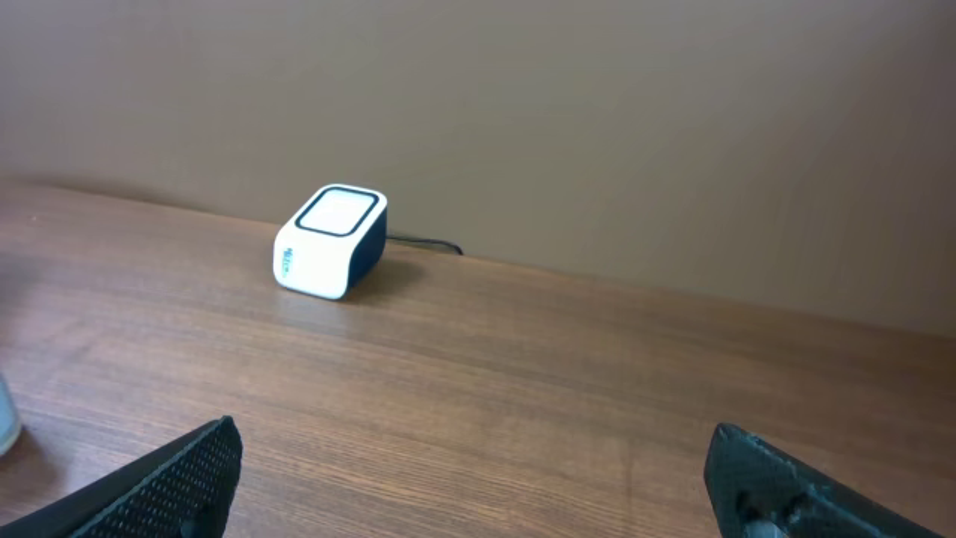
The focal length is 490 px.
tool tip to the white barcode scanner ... 43.1 cm.
